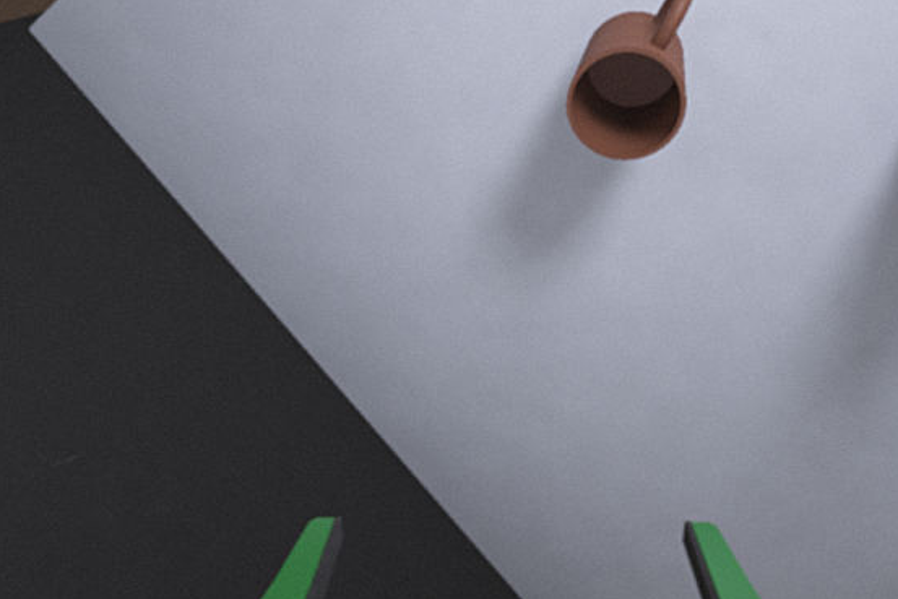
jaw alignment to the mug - Right 87 millimetres / up 43 millimetres
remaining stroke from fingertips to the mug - 367 millimetres
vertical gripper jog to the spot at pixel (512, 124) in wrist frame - Up 10 millimetres
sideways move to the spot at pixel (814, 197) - Right 228 millimetres
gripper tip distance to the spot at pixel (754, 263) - 440 millimetres
